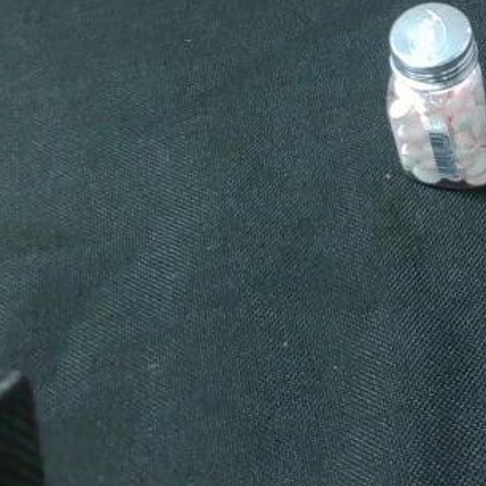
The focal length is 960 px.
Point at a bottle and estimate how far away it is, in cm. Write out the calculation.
Position in the image: (439, 105)
Endpoints: (387, 106), (484, 90)
Span in the image = sqrt((484 - 387)**2 + (106 - 90)**2) = 98 px
Actual span ~ 4.0 cm
Distance = focal length * actual span / span in the image = 960 * 4.0 / 98 = 39.2 cm
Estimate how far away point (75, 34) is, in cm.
49.6
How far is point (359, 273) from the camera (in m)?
0.399
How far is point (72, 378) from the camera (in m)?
0.395
